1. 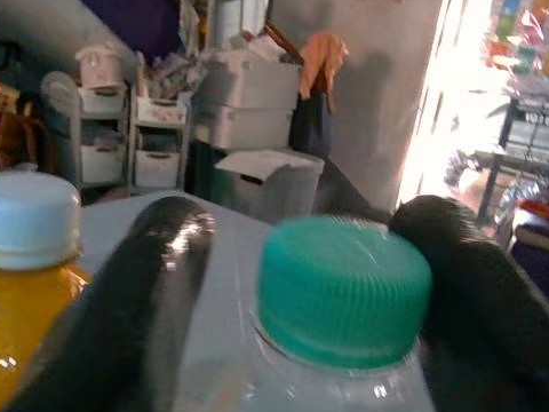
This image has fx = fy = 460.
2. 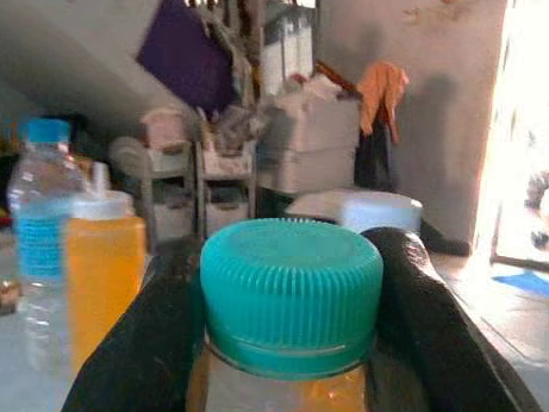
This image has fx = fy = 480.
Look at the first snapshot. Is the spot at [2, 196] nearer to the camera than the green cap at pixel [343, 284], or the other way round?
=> green cap at pixel [343, 284]
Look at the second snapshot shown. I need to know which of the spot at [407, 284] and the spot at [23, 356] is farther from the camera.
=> spot at [23, 356]
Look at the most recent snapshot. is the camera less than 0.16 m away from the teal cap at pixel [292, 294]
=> yes
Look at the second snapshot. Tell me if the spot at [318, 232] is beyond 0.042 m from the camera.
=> yes
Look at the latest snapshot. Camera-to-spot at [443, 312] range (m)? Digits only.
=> 0.069
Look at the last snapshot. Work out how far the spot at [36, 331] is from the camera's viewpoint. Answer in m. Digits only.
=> 0.394
